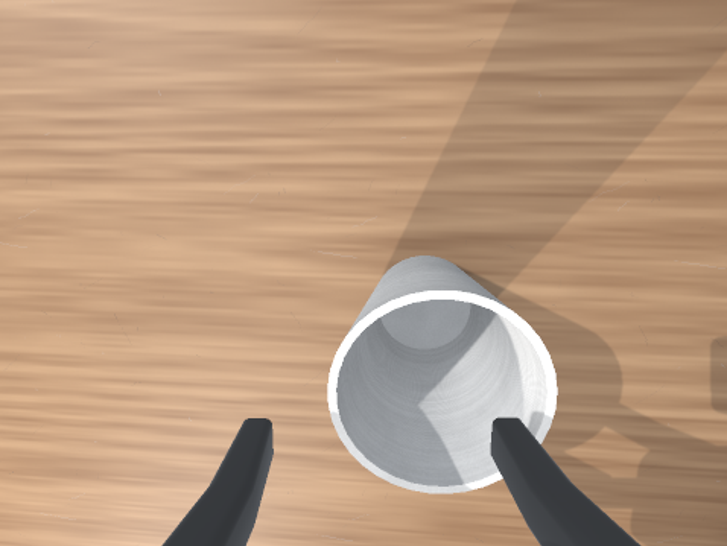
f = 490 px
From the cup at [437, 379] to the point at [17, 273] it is 23.3 cm.
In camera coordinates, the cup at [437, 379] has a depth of 23.1 cm.
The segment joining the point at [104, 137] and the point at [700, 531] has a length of 38.6 cm.
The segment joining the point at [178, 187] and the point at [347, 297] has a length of 10.2 cm.
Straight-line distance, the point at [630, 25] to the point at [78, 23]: 24.9 cm.
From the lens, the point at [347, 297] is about 25.7 cm away.
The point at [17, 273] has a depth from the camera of 26.6 cm.
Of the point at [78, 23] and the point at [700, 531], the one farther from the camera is the point at [700, 531].
